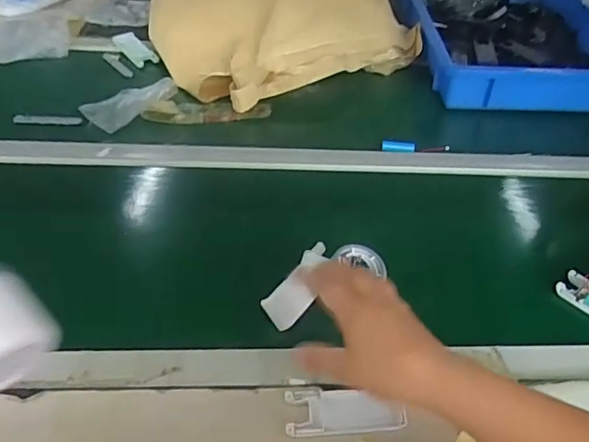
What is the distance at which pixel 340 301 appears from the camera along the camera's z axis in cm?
39.4

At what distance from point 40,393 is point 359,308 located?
29.5 cm

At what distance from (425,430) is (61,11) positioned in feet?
3.484

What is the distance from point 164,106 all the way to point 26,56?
326mm

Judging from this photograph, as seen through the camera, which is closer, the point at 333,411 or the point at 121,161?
the point at 333,411

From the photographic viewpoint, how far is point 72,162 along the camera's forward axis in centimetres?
75.8

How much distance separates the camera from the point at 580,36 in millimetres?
995

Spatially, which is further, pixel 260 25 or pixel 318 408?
pixel 260 25

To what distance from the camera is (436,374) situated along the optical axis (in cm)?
32.7

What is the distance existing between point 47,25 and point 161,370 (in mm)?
800

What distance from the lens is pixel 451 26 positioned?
40.60 inches

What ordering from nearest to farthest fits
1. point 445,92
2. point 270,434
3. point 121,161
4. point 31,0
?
1. point 270,434
2. point 121,161
3. point 445,92
4. point 31,0

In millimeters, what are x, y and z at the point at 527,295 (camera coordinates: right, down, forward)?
(271, 86, 572)

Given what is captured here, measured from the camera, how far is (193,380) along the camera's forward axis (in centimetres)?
47.9

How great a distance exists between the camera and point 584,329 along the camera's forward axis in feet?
1.769

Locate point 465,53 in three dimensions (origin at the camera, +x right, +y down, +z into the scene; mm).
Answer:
(316, -305, 948)

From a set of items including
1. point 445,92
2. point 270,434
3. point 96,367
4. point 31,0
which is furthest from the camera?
point 31,0

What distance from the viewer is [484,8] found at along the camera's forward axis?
1.081 metres

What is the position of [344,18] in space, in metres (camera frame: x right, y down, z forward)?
(0.083, -0.320, 0.850)

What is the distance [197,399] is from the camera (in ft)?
1.514

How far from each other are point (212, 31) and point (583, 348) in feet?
2.409

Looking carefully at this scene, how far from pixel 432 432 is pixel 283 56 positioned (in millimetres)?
623

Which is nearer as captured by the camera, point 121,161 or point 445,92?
point 121,161
